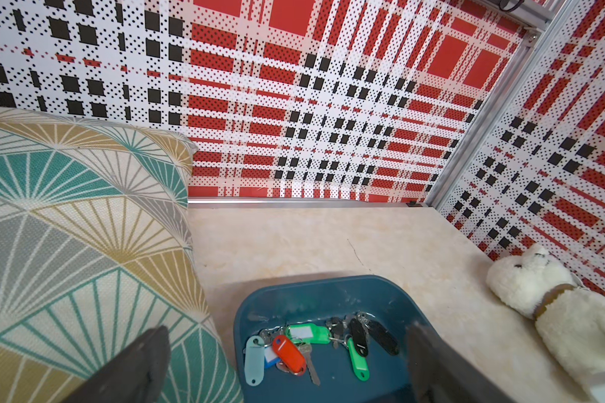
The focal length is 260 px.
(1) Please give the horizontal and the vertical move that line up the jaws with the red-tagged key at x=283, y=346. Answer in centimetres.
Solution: left: 0 cm, down: 21 cm
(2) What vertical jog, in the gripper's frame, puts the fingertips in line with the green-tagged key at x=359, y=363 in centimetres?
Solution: down: 24 cm
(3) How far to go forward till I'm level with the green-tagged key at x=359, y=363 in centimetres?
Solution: 14 cm
